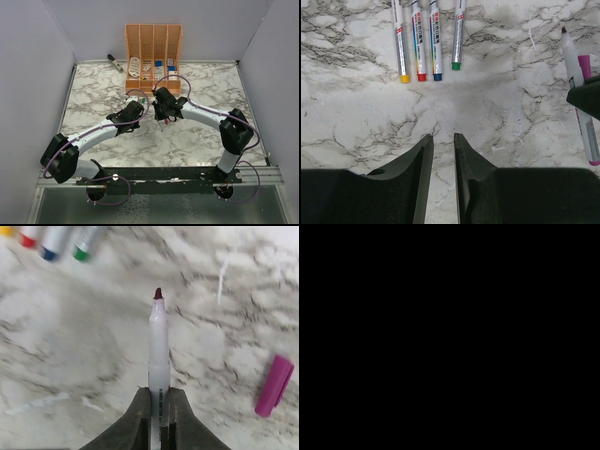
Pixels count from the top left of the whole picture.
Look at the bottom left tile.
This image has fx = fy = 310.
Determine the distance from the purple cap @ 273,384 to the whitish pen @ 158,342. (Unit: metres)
0.099 metres
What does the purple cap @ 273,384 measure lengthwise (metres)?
0.042 metres
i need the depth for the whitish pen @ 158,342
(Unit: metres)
0.130 metres
